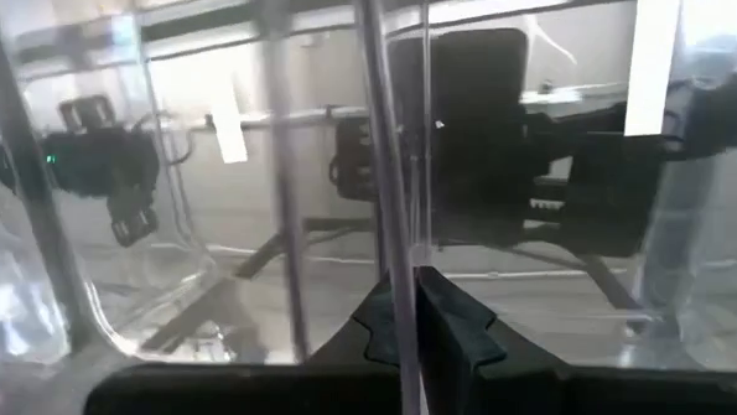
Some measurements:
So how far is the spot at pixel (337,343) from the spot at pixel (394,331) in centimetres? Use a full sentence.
The straight-line distance between the spot at pixel (337,343) and the spot at pixel (394,331) is 1.0 centimetres.

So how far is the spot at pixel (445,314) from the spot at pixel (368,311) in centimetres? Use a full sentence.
The straight-line distance between the spot at pixel (445,314) and the spot at pixel (368,311) is 1.5 centimetres.

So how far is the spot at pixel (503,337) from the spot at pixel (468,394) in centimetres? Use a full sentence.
The straight-line distance between the spot at pixel (503,337) and the spot at pixel (468,394) is 1.1 centimetres.

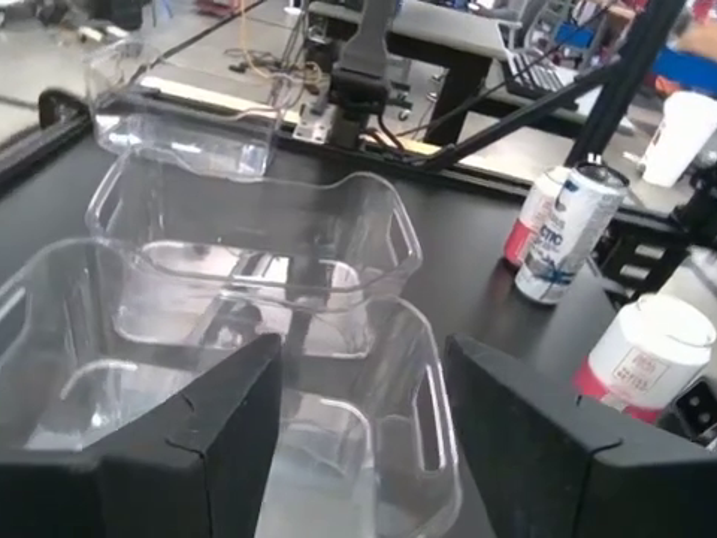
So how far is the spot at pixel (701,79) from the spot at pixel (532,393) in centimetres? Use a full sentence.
The straight-line distance between the spot at pixel (701,79) and the spot at pixel (532,393) is 506.0 centimetres.

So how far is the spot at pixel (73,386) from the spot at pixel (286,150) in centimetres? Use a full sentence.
The straight-line distance between the spot at pixel (73,386) and the spot at pixel (286,150) is 53.7 centimetres.

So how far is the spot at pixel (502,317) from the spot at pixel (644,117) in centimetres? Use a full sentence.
The straight-line distance between the spot at pixel (502,317) and the spot at pixel (644,117) is 523.5 centimetres.

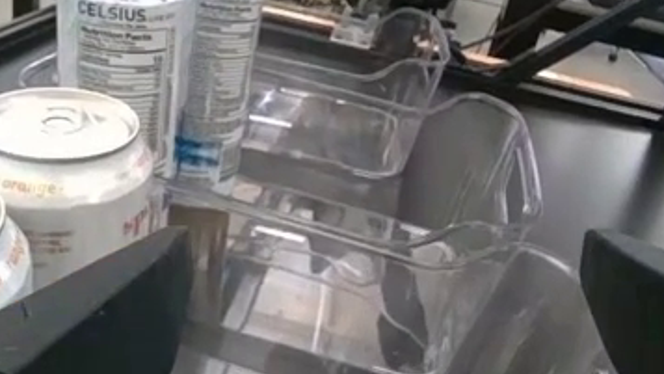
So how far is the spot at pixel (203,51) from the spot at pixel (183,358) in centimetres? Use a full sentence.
The straight-line distance between the spot at pixel (203,51) and the spot at pixel (183,358) is 16.4 centimetres.

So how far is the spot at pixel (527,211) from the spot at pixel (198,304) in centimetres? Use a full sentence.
The straight-line distance between the spot at pixel (527,211) and the spot at pixel (198,304) is 16.8 centimetres.

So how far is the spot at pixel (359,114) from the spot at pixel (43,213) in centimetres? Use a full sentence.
The straight-line distance between the spot at pixel (359,114) and the spot at pixel (43,213) is 37.1 centimetres.

